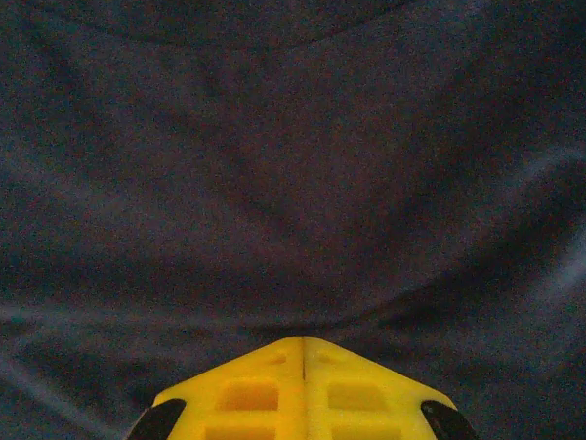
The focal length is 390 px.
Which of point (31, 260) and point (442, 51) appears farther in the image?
point (31, 260)

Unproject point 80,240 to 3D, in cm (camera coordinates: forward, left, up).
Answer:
(11.8, 6.5, -0.6)

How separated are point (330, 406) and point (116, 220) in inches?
3.35

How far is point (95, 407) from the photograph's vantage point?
14.2 cm

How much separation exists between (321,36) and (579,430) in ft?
0.501

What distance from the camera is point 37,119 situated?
0.106 meters

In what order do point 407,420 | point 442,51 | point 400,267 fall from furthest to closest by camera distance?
point 400,267
point 442,51
point 407,420

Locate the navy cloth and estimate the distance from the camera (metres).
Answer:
(300, 181), 0.109 metres

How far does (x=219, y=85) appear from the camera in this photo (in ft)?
0.334

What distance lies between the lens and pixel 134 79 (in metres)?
0.102

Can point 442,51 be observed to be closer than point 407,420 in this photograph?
No

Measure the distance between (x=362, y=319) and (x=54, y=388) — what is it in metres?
0.115

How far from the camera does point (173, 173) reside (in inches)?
4.36

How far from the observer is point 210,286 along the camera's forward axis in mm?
123

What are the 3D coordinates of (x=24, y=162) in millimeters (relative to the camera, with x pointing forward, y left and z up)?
(110, 77, 16)

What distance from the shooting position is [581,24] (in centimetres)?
9.0

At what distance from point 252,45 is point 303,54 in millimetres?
13

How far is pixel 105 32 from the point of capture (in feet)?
0.322
